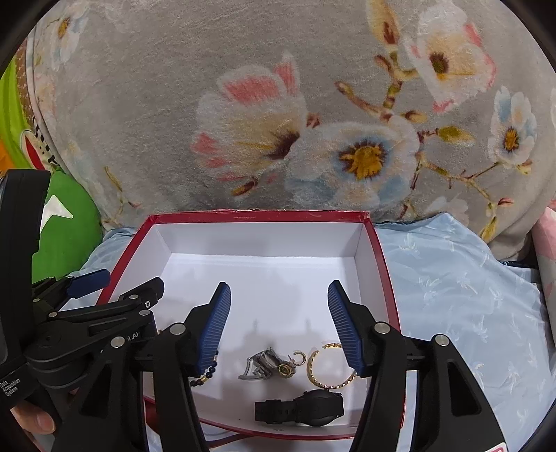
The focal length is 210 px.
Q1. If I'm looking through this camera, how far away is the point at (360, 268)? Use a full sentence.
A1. The camera sees the point at (360, 268) at a depth of 28 centimeters.

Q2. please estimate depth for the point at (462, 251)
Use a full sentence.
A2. From where the picture was taken, the point at (462, 251) is about 29 centimeters away.

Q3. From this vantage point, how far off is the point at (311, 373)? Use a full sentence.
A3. The point at (311, 373) lies at roughly 21 centimeters from the camera.

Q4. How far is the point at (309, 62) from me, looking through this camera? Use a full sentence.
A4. The camera's distance to the point at (309, 62) comes out to 20 centimeters.

